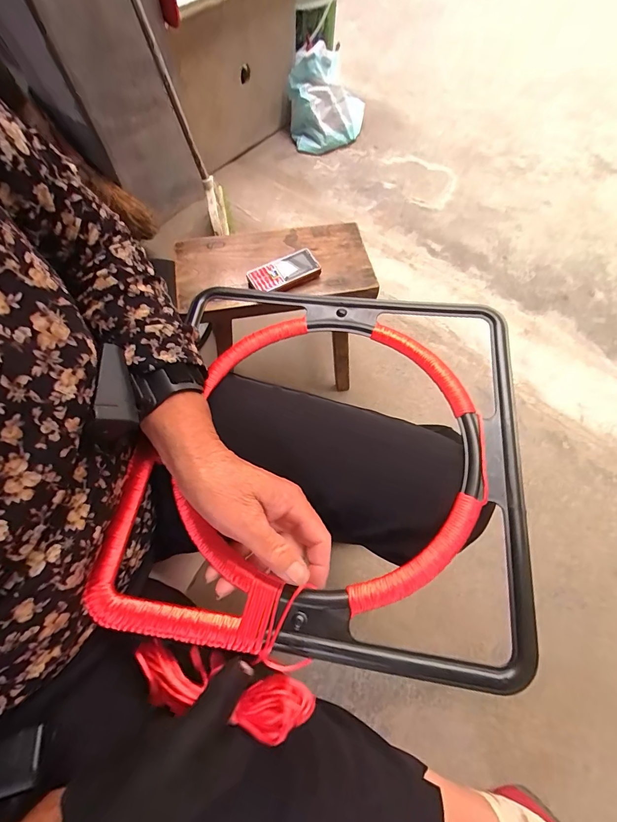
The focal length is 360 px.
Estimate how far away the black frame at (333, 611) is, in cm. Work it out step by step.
Edges: (85, 586), (532, 586)
True span: about 39.2 cm
Apparent span = 532 - 85 = 447 px
Distance = focal length * true span / apparent span = 360 * 39.2 / 447 = 31.6 cm
